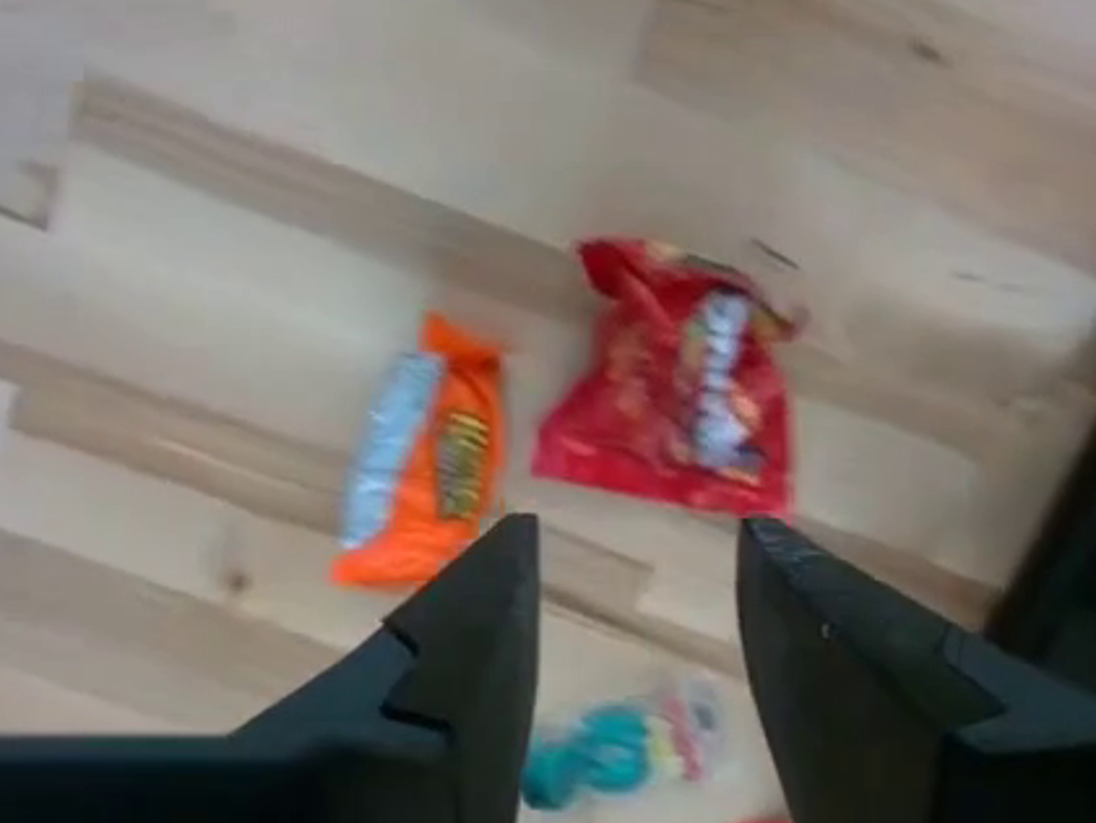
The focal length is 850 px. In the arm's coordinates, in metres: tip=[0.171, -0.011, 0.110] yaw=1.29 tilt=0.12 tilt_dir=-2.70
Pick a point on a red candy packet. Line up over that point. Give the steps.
Red candy packet: pixel (667, 428)
Going straight down, the gripper lands at: (657, 383)
Gap right in the picture ~ 0.002 m
Gap up in the picture ~ -0.012 m
Picture right, in the arm's axes = (cos(yaw), sin(yaw)) = (cos(1.29), sin(1.29)) = (0.277, 0.961)
Picture up, in the arm's axes = (-sin(yaw), cos(yaw)) = (-0.961, 0.277)
Move = gap right * picture right + gap up * picture up = 0.002 * (0.277, 0.961) + (-0.012) * (-0.961, 0.277) = (0.012, -0.001) m
Goal = tip + move = (0.171, -0.011) + (0.012, -0.001) = (0.183, -0.012) m
Length of the move = sqrt(0.012**2 + (-0.001)**2) = 0.012 m
Lined up before the move (within 0.02 m)? 0.012 < 0.02, so yes
